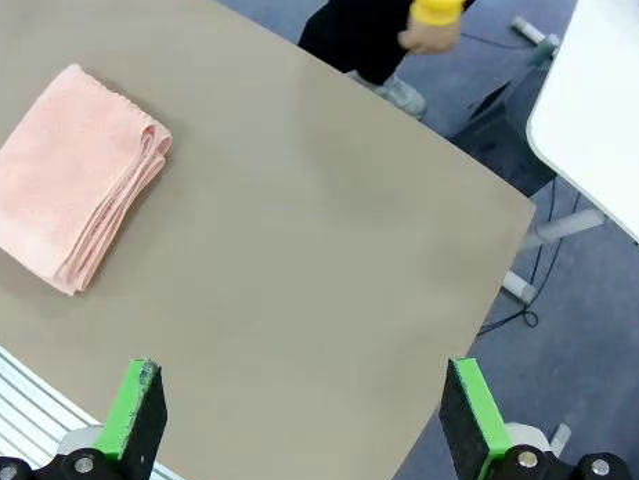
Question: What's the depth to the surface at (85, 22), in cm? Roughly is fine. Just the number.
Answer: 67

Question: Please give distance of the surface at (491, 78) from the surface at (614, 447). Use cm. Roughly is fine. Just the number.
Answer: 152

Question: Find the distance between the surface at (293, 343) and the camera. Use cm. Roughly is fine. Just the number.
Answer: 64

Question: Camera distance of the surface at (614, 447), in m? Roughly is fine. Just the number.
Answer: 1.61

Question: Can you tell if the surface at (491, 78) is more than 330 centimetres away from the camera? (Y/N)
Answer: N

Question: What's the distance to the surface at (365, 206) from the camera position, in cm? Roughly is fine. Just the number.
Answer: 69

